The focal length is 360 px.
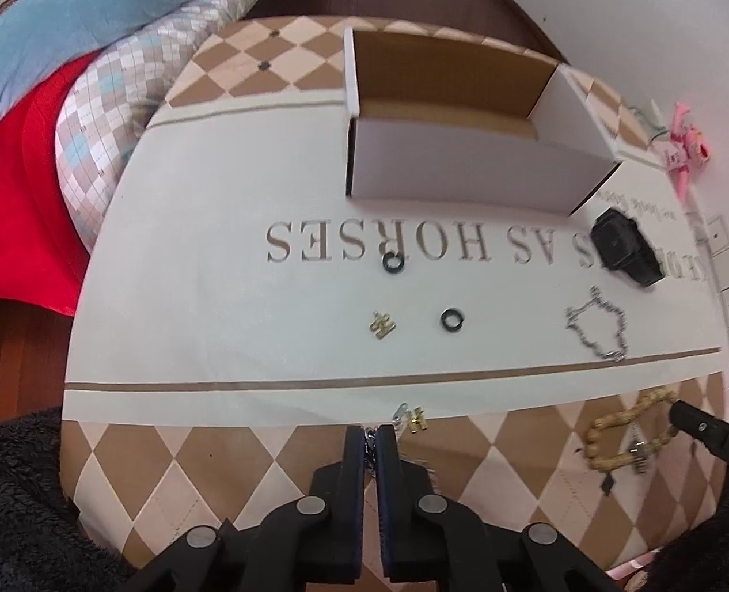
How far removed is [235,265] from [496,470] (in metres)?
0.198

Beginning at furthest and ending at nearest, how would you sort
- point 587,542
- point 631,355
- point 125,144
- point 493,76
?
point 125,144, point 493,76, point 631,355, point 587,542

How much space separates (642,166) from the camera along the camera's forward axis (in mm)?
294

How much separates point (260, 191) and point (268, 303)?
0.084 meters

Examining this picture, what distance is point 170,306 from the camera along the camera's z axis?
0.196m

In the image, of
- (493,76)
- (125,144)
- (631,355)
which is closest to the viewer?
(631,355)

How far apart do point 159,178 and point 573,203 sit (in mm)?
306

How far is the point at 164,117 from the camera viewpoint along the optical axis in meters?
0.261

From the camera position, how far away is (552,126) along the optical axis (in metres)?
0.234

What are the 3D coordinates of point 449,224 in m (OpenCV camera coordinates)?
(0.057, -0.049, 0.230)

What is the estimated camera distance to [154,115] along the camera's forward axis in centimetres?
26.3

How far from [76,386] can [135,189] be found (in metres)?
0.155

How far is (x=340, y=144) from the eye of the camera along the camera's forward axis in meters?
0.249

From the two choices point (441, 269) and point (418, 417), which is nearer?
point (418, 417)

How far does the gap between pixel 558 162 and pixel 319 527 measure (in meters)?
0.211

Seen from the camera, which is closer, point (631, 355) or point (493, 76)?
point (631, 355)

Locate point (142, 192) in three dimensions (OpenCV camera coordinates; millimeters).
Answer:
(-171, -87, 228)

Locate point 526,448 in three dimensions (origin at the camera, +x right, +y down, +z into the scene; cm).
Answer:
(9.6, 8.7, 17.9)

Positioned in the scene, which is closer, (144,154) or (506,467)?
(506,467)

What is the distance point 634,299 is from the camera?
22.5 centimetres

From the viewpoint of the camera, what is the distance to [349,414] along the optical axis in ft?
0.595

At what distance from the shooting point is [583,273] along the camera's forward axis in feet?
0.747

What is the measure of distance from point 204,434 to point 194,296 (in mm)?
83
